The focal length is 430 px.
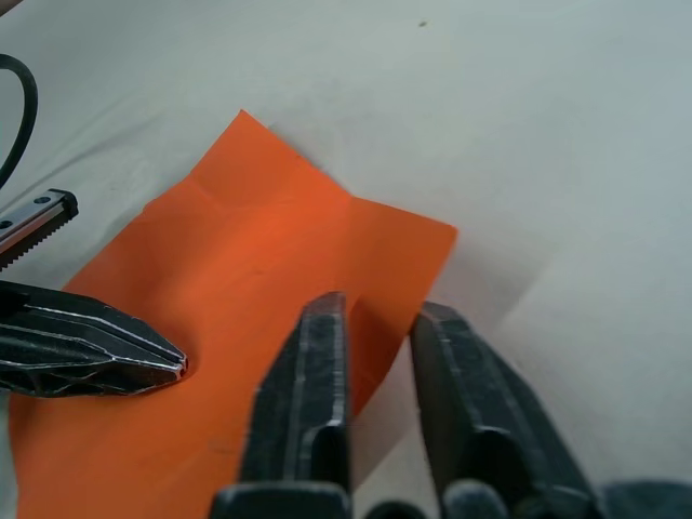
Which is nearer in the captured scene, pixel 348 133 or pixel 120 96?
pixel 348 133

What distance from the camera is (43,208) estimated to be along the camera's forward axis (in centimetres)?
16.0

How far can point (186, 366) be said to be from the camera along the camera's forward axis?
134 mm

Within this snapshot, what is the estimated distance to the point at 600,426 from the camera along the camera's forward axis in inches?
3.64

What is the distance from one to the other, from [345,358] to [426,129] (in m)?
0.117

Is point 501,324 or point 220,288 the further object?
point 220,288

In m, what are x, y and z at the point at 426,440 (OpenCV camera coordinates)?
(0.015, 0.035, 0.080)

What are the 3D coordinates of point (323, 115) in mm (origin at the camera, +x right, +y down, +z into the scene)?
(-10, -63, 187)

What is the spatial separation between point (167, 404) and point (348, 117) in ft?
0.425

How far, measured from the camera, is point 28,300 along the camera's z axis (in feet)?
0.435

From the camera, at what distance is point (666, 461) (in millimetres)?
87

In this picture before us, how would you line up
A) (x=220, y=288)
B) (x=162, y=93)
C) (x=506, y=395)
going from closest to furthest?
1. (x=506, y=395)
2. (x=220, y=288)
3. (x=162, y=93)

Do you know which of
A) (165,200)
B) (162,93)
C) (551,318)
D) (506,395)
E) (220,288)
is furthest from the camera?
(162,93)

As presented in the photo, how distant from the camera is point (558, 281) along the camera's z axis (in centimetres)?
11.5

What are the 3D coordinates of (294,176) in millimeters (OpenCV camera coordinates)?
(-20, -32, 168)

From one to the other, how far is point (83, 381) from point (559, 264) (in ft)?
0.471

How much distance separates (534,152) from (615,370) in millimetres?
74

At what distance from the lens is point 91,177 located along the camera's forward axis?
225mm

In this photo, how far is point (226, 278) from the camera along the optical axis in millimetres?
150

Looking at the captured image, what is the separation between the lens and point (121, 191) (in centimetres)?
20.9

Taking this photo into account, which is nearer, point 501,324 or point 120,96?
point 501,324

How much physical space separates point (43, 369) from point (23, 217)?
6.5 centimetres

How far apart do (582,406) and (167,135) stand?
0.217 m
